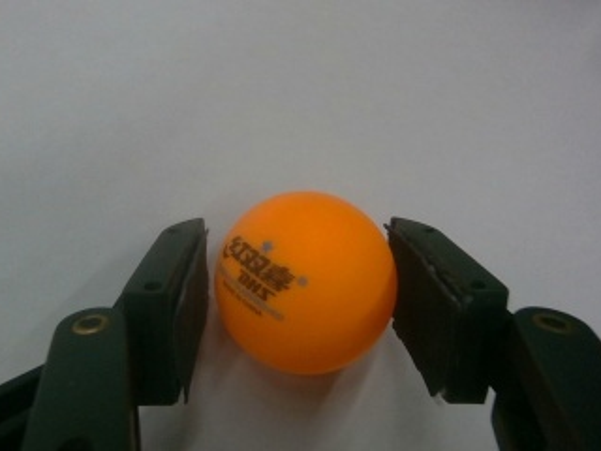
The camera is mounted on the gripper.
Question: Give me the width of the ball at column 305, row 282, please. Give it in centimeters. Reply in plain English.
Answer: A grasp on the ball at column 305, row 282 requires a jaw opening of about 3.3 cm.

Question: Could you estimate how far the ball at column 305, row 282 is from the camera? Give it in centimeters. Reply in plain English.
Answer: The ball at column 305, row 282 is at a depth of 6.6 cm.

